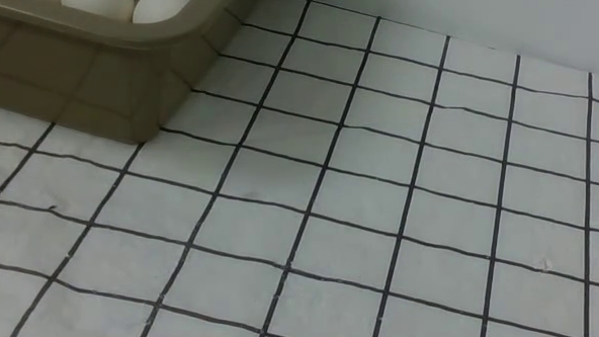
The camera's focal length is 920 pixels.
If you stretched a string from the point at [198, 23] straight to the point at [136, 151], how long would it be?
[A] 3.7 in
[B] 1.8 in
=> [A]
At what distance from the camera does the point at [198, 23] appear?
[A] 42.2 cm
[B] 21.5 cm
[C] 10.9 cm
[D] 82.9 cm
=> [A]
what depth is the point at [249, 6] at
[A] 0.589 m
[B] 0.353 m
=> [A]
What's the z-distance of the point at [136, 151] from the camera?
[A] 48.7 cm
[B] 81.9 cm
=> [A]
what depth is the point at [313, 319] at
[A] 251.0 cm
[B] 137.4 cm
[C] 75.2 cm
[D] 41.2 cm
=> [D]
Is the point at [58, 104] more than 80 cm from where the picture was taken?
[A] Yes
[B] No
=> [B]
